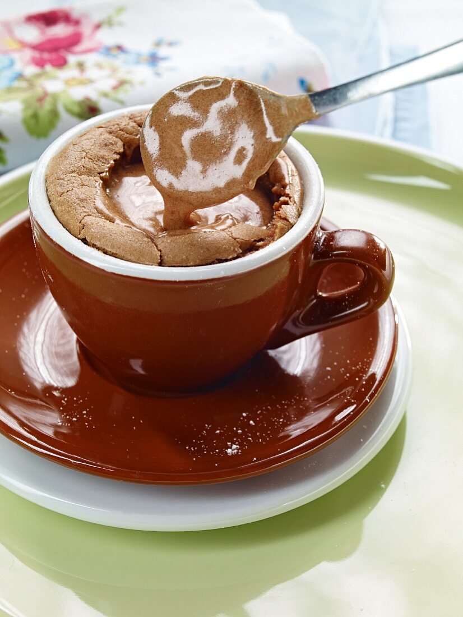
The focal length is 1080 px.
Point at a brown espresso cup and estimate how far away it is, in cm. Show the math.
Position in the image: (204, 299)
Endpoints: (56, 299), (391, 282)
Span in the image = √((391 − 56)² + (299 − 282)²) = 335 px
True span ≈ 7.8 cm
Distance = focal length × true span / span in the image = 1080 × 7.8 / 335 = 25.1 cm
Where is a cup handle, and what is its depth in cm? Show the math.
Position in the image: (348, 300)
Endpoints: (276, 348), (382, 240)
Span in the image = √((382 − 276)² + (348 − 240)²) = 151 px
True span ≈ 3.7 cm
Distance = focal length × true span / span in the image = 1080 × 3.7 / 151 = 26.5 cm
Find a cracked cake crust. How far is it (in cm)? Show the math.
Position in the image: (133, 241)
Endpoints: (45, 180), (284, 232)
Span in the image = √((284 − 45)² + (232 − 180)²) = 245 px
True span ≈ 5.7 cm
Distance = focal length × true span / span in the image = 1080 × 5.7 / 245 = 25.1 cm
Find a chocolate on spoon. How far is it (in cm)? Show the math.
Position in the image: (215, 141)
Endpoints: (151, 180), (305, 94)
Span in the image = √((305 − 151)² + (180 − 94)²) = 176 px
True span ≈ 4.1 cm
Distance = focal length × true span / span in the image = 1080 × 4.1 / 176 = 25.2 cm
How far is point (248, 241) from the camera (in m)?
0.250
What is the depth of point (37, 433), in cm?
24.1
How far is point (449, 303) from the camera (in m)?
0.301
